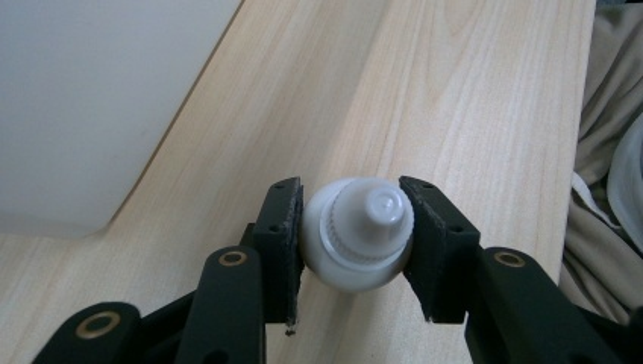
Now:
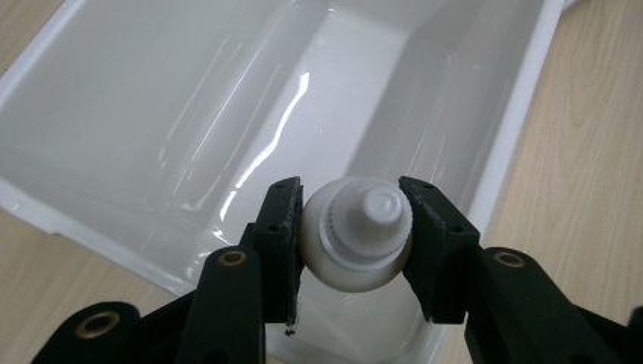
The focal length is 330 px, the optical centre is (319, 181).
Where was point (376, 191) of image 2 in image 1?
moved
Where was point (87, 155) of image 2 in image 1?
out of view
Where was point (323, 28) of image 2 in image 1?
out of view
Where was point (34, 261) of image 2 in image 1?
out of view
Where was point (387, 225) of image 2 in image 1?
moved
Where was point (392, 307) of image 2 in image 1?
[172, 238]
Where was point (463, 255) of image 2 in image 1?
on the gripper
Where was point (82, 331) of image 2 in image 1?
on the gripper
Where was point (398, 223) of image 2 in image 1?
moved
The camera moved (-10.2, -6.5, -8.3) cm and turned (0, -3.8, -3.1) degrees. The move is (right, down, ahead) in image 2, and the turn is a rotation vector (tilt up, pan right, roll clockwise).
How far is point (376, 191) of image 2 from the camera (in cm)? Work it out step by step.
Match in image 1: it moved, so can't triangulate
Depth by eye ≈ 7.6 cm
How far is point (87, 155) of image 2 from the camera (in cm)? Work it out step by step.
Match in image 1: out of view, so can't triangulate
Depth by eye ≈ 16.6 cm
